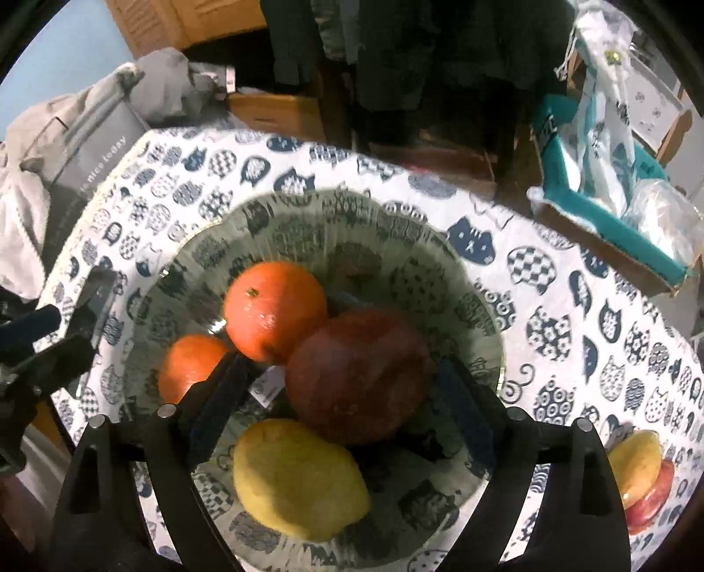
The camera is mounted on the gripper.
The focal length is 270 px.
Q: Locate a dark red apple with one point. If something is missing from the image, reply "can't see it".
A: x=359, y=374
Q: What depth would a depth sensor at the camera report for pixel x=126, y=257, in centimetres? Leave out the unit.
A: 24.7
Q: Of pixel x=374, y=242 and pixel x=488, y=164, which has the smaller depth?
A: pixel x=374, y=242
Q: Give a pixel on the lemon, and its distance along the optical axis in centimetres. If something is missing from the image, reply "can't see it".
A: x=299, y=480, 9.9 centimetres
